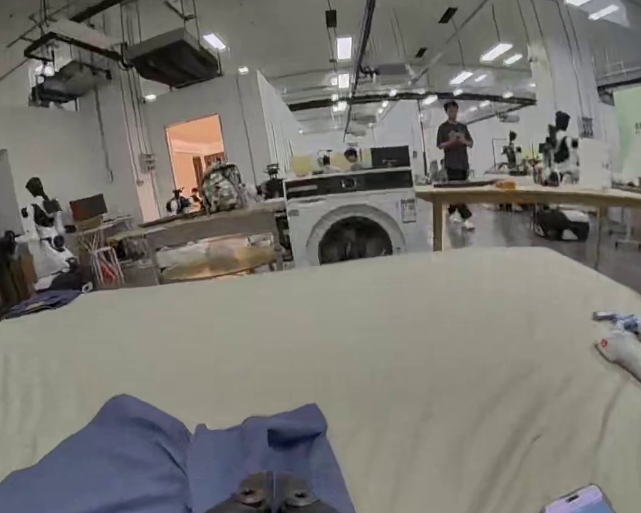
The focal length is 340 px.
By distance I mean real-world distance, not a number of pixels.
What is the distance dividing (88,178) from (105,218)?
2.930 feet

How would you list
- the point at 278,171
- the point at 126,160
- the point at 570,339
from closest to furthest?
the point at 570,339
the point at 278,171
the point at 126,160

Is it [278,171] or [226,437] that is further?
[278,171]

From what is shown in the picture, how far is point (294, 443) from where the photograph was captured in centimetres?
33.8

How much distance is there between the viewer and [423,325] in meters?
0.615

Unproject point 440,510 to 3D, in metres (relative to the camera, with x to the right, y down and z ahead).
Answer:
(0.119, 0.221, 0.244)

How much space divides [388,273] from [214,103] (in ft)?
20.982

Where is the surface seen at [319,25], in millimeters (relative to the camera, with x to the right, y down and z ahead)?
(171, -5757, 7454)

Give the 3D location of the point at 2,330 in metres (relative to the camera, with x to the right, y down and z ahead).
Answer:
(-1.068, 0.198, 0.805)

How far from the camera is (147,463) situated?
31.2 cm

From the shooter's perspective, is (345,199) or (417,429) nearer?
(417,429)

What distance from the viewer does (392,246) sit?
1624 mm

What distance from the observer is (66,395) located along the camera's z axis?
46.0cm

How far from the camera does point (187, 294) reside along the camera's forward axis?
3.275 ft

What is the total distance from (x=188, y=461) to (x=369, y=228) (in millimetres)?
1403

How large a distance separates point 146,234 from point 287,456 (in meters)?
1.658

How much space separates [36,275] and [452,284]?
5.482m

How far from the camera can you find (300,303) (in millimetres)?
798

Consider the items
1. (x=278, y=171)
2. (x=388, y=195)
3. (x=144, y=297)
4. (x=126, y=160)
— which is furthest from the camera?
(x=126, y=160)

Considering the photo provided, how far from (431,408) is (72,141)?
6.845 metres

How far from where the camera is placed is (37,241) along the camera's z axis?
309.3 cm

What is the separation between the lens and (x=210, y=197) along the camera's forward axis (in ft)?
5.915

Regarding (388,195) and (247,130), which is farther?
(247,130)
